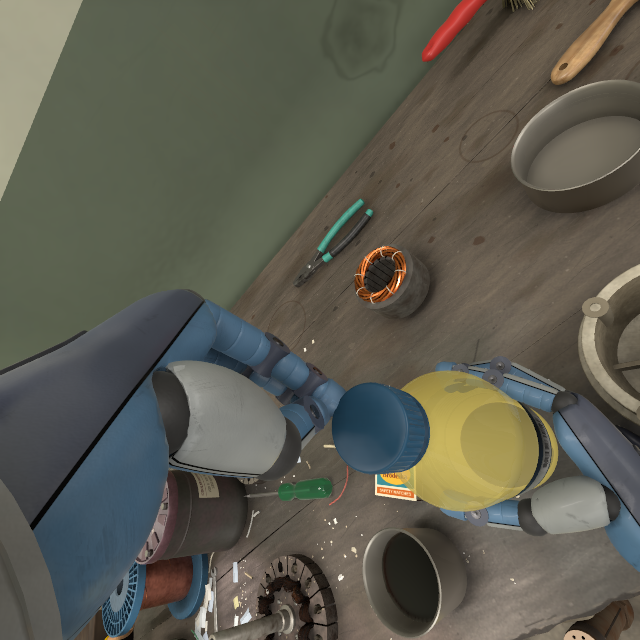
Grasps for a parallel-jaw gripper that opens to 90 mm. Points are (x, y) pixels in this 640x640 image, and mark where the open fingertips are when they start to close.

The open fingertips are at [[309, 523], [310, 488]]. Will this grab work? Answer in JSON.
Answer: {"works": false, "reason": "finger_hits_object"}

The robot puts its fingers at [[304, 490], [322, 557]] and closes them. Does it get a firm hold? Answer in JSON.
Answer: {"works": false, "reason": "finger_hits_object"}

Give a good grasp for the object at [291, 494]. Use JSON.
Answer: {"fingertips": [[307, 472], [308, 508]]}

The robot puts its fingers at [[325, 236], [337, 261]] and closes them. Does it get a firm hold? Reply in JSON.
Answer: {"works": true}

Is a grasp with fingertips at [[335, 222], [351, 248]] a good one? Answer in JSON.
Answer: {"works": true}

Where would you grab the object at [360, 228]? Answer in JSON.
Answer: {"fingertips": [[323, 233], [340, 264]]}

